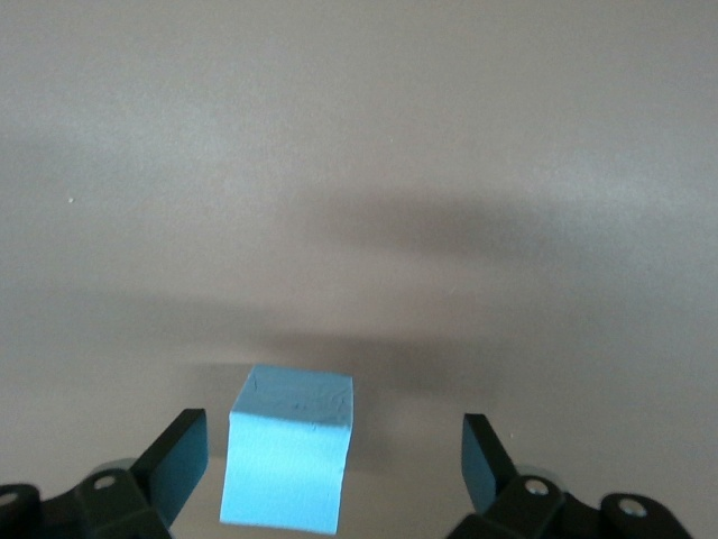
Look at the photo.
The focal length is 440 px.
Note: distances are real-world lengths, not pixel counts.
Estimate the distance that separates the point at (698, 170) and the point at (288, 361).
26.2 cm
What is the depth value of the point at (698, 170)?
24.7 cm
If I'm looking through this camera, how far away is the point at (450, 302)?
25.6 cm
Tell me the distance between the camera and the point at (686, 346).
26.5 cm
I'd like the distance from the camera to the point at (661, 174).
24.7 cm
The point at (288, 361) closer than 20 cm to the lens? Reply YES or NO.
NO
